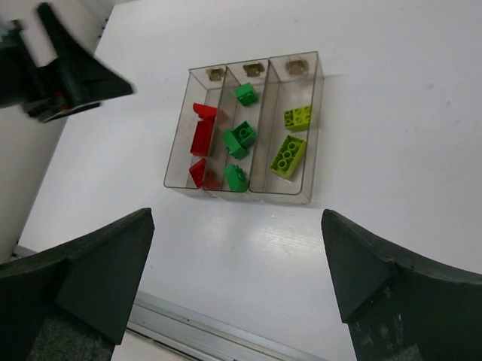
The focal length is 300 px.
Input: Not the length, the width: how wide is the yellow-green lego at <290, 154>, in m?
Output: 0.038 meters
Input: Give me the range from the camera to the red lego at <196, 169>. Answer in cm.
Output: 52.0 centimeters
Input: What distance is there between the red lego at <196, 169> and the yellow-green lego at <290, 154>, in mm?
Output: 168 millimeters
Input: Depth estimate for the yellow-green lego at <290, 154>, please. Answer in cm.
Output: 45.7 centimeters
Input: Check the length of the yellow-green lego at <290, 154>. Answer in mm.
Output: 66 millimeters
